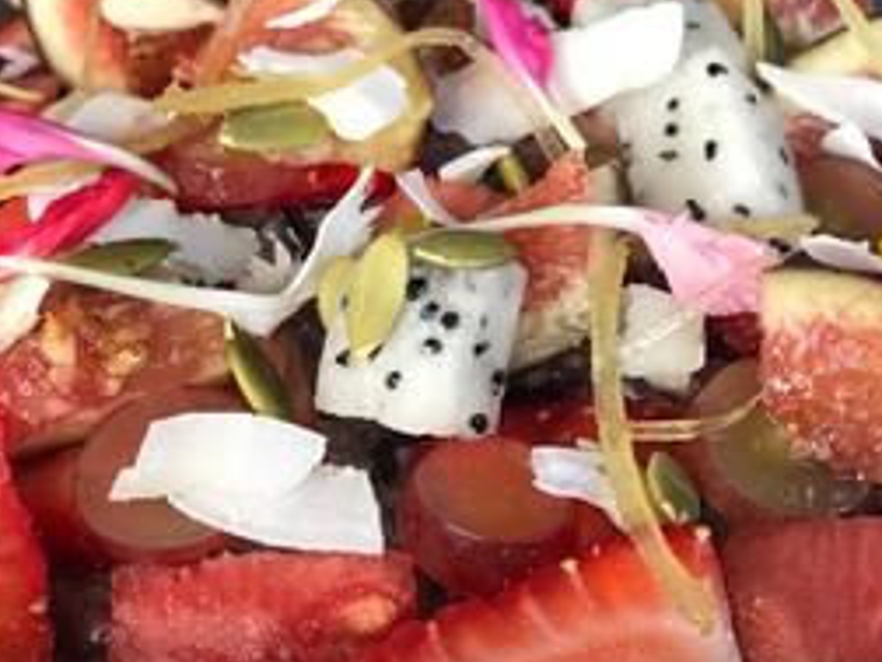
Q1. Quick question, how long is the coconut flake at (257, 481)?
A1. About 1.0 inches, I think.

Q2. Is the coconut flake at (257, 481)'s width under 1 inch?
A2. yep

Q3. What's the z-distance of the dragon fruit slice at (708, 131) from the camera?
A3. Roughly 14.0 inches.

